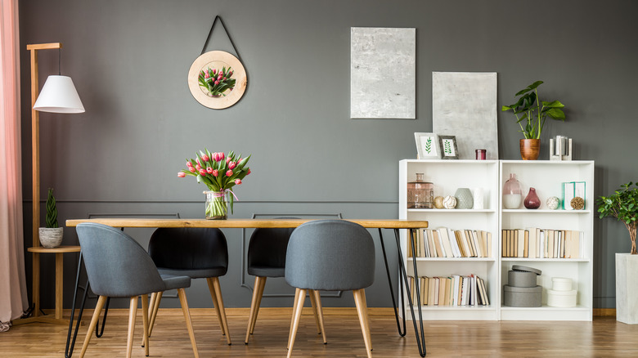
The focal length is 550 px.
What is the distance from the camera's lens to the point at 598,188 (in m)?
4.62

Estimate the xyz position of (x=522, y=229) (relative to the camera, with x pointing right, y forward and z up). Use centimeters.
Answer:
(168, 450, -41)

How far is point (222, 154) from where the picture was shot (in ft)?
10.9

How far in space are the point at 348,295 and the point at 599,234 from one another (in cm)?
219

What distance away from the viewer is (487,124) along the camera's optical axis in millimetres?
4551

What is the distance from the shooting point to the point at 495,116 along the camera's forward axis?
4.56 m

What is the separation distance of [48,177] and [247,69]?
5.97ft

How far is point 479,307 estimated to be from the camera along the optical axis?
14.0 ft

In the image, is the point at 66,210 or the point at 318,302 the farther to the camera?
the point at 66,210

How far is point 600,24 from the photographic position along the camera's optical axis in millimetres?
4645

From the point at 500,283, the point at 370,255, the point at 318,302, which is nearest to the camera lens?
the point at 370,255

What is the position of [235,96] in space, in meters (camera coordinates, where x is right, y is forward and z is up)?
(-0.68, 4.45, 0.68)

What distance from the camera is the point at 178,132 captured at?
4441 mm

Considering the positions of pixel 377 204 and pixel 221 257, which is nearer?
pixel 221 257

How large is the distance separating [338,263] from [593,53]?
127 inches

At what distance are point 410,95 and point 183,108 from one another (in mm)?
1862

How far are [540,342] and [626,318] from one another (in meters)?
1.13

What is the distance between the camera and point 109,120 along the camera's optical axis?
14.5ft

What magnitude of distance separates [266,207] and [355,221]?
59.4 inches

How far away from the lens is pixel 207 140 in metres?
4.45

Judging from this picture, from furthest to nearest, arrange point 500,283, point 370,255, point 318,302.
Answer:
point 500,283, point 318,302, point 370,255

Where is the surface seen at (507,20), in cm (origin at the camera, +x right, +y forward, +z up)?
(159, 461, 134)
